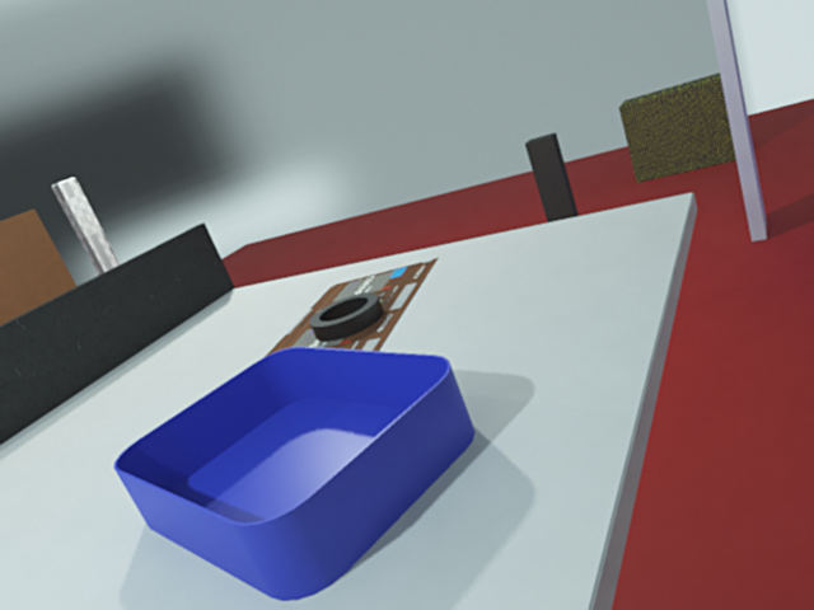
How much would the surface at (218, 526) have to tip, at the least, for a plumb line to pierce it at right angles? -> 90 degrees
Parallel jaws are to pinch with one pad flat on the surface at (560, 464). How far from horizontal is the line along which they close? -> 90 degrees
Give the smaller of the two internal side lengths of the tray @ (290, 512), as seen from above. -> 0.219 m
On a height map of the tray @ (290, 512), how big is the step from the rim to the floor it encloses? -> 0.064 m
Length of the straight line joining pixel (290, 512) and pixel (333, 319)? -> 0.563 m
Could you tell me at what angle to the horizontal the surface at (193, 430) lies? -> 90 degrees
